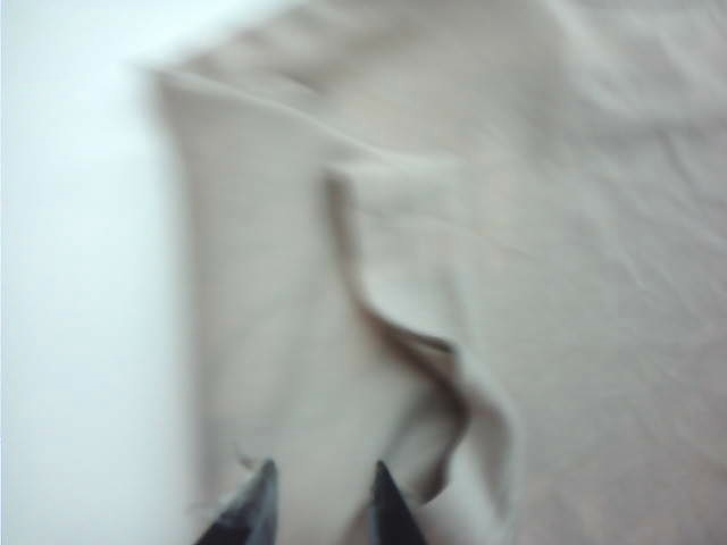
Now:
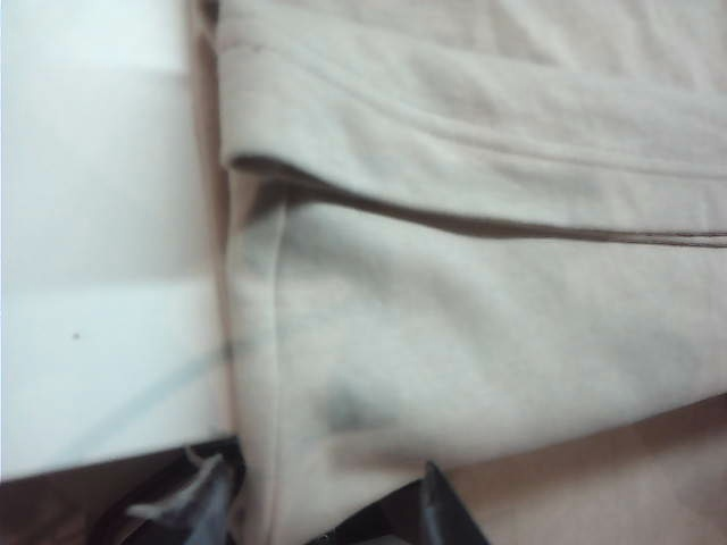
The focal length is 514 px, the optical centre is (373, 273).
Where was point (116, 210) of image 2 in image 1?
out of view
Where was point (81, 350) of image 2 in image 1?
out of view
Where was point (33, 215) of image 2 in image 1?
out of view
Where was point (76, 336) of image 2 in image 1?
out of view
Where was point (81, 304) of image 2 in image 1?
out of view
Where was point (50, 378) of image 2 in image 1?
out of view
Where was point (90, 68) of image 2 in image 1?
out of view
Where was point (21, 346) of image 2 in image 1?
out of view
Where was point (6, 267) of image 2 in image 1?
out of view
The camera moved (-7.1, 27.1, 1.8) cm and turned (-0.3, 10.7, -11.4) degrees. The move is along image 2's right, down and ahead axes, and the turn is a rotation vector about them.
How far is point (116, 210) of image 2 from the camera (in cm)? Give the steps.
In image 1: out of view, so can't triangulate
Estimated depth: about 10.6 cm
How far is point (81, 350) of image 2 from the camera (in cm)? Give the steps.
In image 1: out of view, so can't triangulate
Estimated depth: about 10.3 cm
